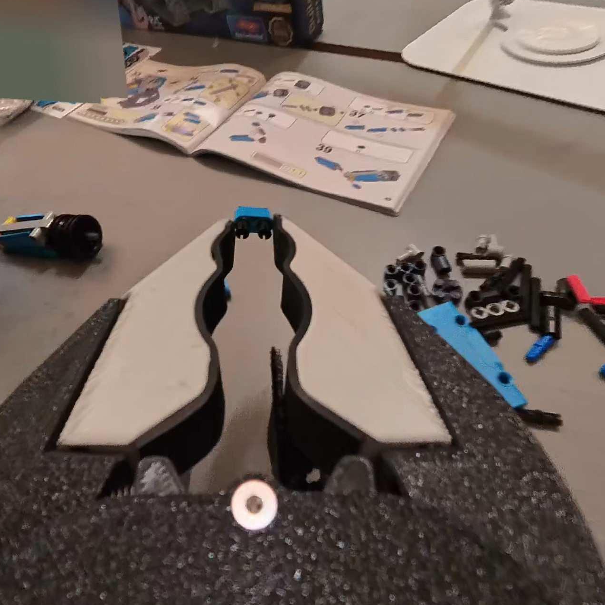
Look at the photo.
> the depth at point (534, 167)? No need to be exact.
Estimated at 27 cm.
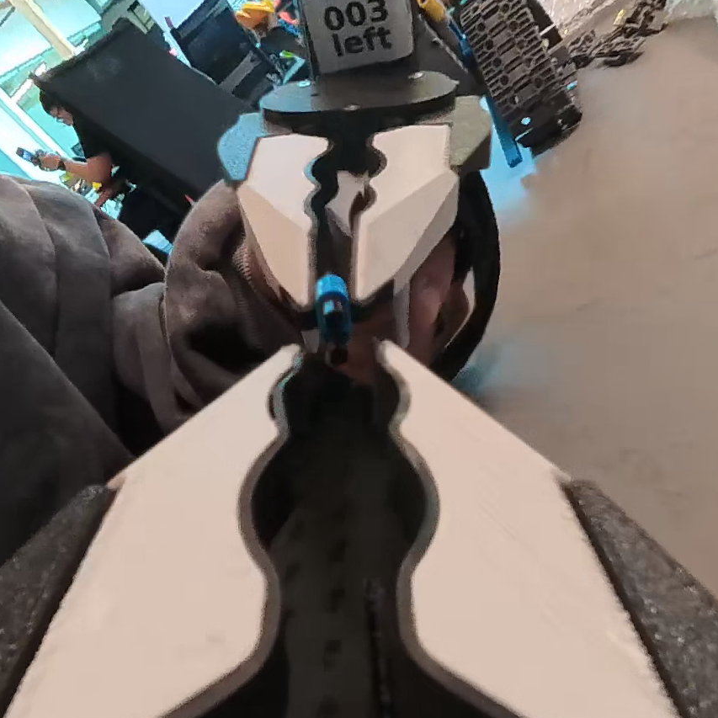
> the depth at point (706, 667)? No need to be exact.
Estimated at 7 cm.
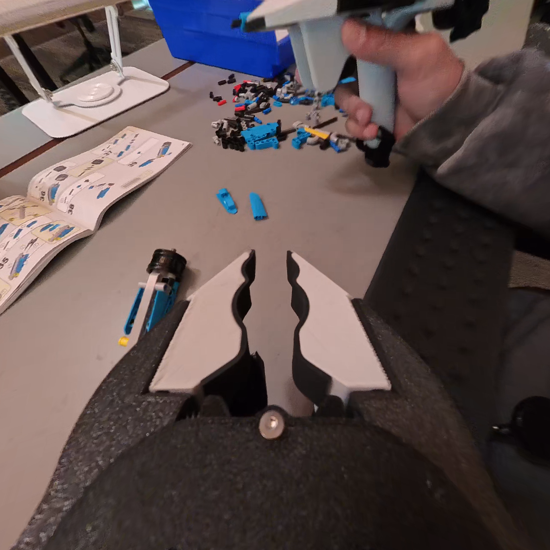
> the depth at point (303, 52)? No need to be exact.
Estimated at 20 cm.
